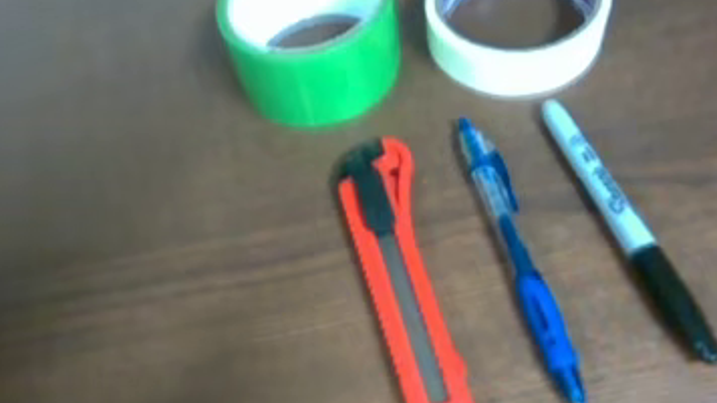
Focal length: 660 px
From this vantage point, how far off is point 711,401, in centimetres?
Its depth is about 24.9 centimetres.

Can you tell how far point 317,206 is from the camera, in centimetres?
The depth is 31.7 centimetres.

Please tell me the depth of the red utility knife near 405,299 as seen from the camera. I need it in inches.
Estimated at 11.0 inches.

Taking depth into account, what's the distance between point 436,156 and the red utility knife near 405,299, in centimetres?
Close to 8.0 centimetres.

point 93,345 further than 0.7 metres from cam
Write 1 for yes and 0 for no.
0

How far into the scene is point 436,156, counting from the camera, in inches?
The camera is 12.8 inches from point 436,156.

